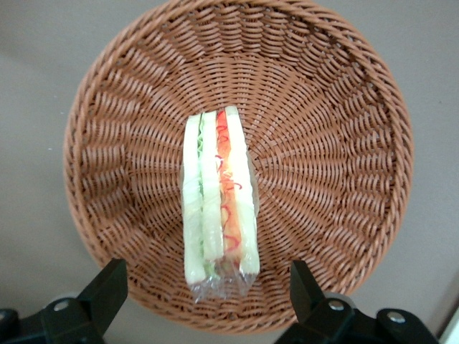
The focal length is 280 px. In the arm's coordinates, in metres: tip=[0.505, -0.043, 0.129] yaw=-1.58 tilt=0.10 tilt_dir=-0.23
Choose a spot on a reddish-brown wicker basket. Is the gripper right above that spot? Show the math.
Reddish-brown wicker basket: at (322, 143)
Where the gripper would land: (210, 263)
Error right in the image ≈ 0.104 m
Error up in the image ≈ 0.075 m
Image right, in the arm's axes = (cos(yaw), sin(yaw)) = (cos(-1.58), sin(-1.58)) = (-0.009, -1.000)
Image up, in the arm's axes = (-sin(yaw), cos(yaw)) = (1.000, -0.009)
Move = error right · image right + error up · image up = 0.104 · (-0.009, -1.000) + 0.075 · (1.000, -0.009) = (0.074, -0.105) m
Goal = tip + move = (0.505, -0.043) + (0.074, -0.105) = (0.579, -0.148) m
Length of the move = √(0.074² + (-0.105)²) = 0.128 m
Lined up (within 0.02 m)? 0.128 ≥ 0.02, so no
